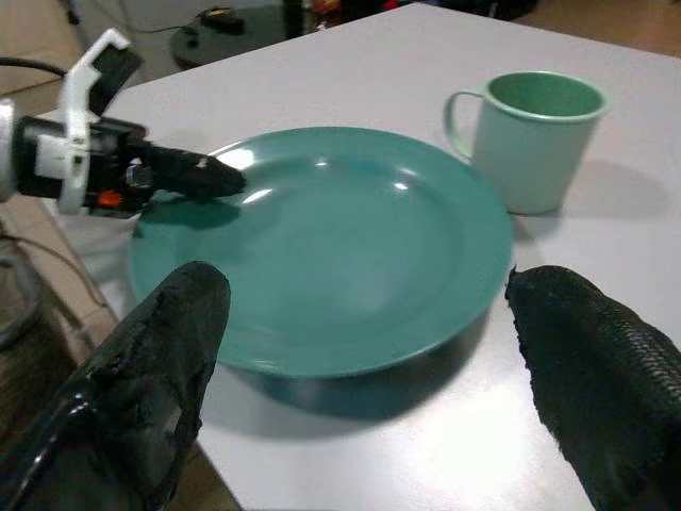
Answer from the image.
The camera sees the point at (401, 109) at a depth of 444 millimetres.
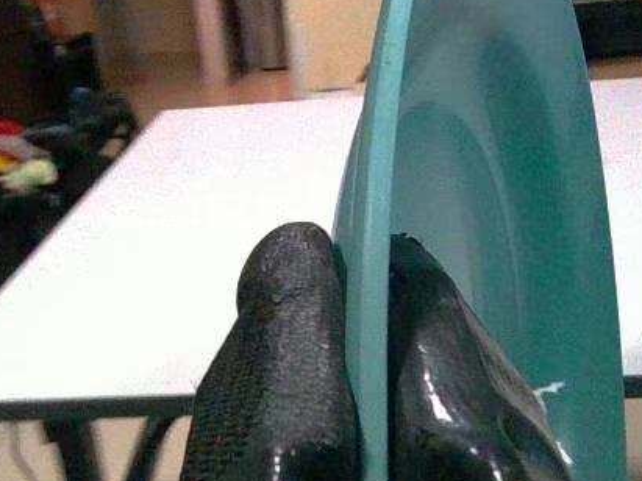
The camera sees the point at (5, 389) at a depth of 383 millimetres.
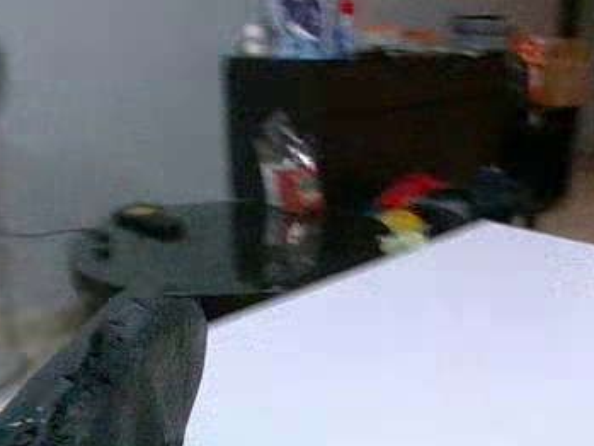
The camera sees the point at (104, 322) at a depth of 81 millimetres.
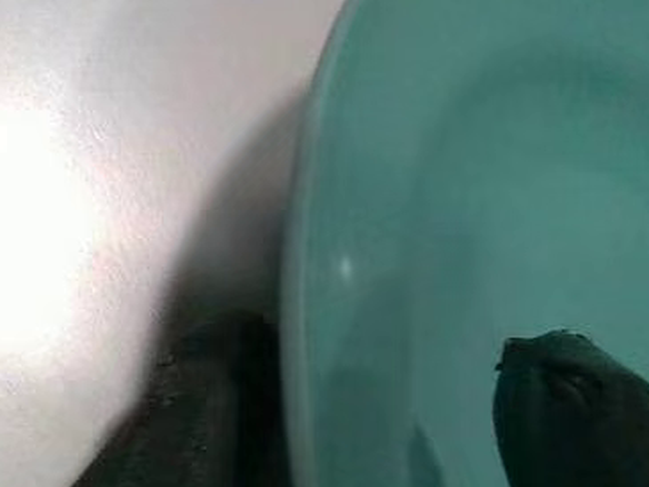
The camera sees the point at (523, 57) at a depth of 145 millimetres.
